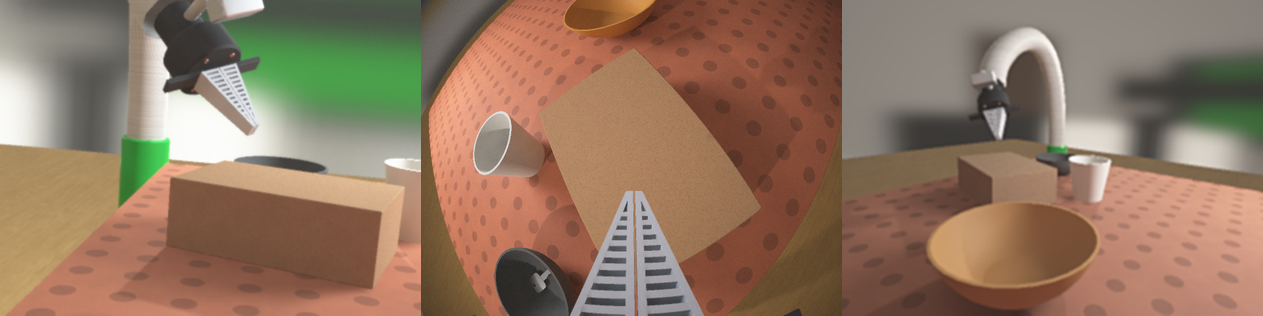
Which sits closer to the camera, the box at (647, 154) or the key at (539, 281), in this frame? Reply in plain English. The box.
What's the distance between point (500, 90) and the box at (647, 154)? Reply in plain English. ~0.388m
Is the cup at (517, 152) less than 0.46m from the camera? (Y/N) Y.
